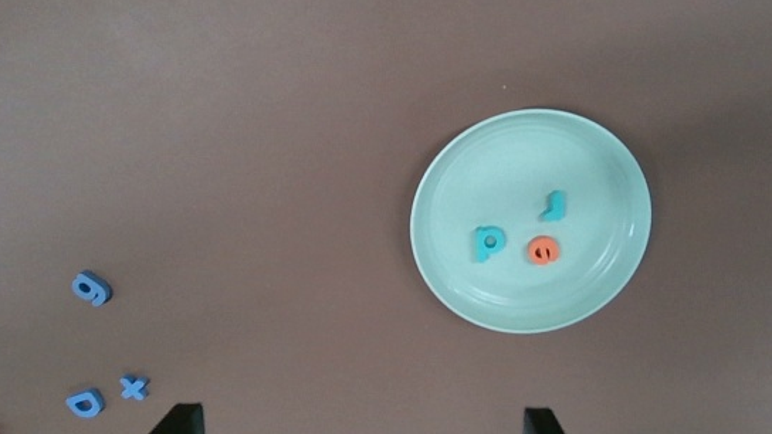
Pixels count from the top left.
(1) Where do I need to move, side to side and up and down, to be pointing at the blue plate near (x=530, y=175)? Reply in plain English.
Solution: Relative to where the gripper currently aims, the blue plate near (x=530, y=175) lies 11.9 centimeters right and 6.3 centimeters up.
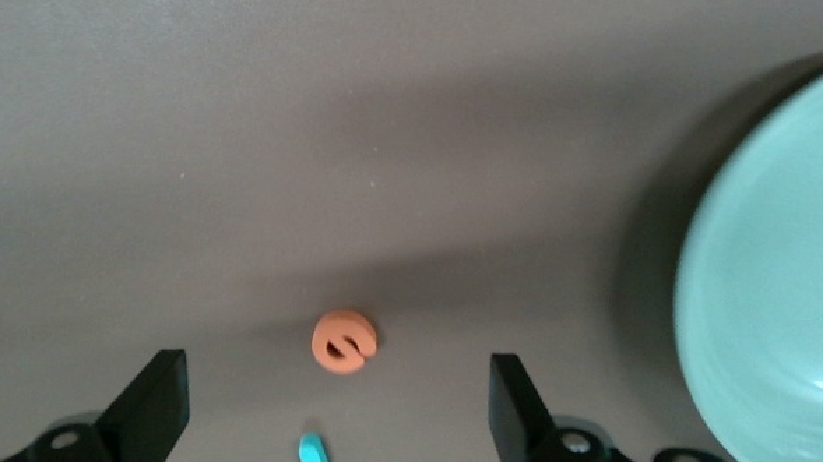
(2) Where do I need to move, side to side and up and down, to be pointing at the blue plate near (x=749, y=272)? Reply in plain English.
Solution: Relative to where the gripper currently aims, the blue plate near (x=749, y=272) lies 16.2 centimeters right and 1.2 centimeters up.
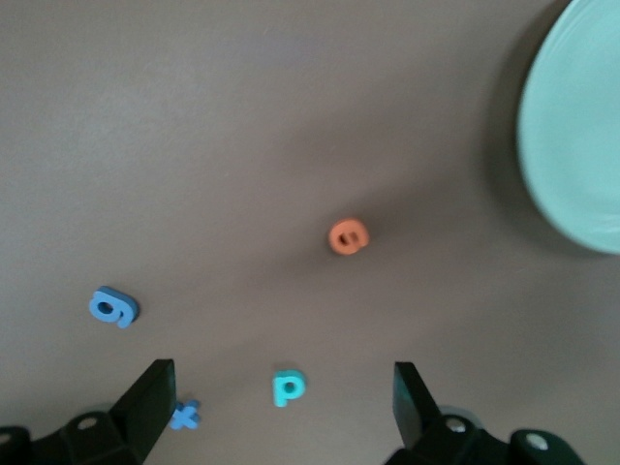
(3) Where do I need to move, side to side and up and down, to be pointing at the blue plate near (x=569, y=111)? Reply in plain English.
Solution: Relative to where the gripper currently aims, the blue plate near (x=569, y=111) lies 18.7 centimeters right and 13.2 centimeters up.
